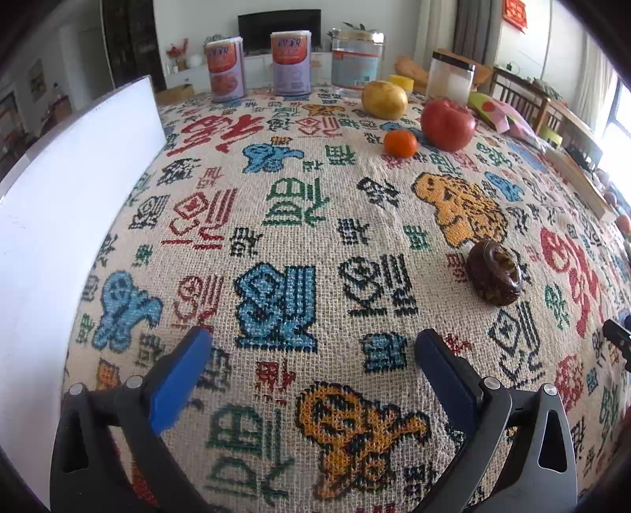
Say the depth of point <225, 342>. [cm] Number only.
11.0

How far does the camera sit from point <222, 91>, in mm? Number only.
321

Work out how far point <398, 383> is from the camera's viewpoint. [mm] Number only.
98

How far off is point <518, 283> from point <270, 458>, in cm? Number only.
16.1

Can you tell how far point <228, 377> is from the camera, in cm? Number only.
10.0

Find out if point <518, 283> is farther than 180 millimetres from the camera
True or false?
False.

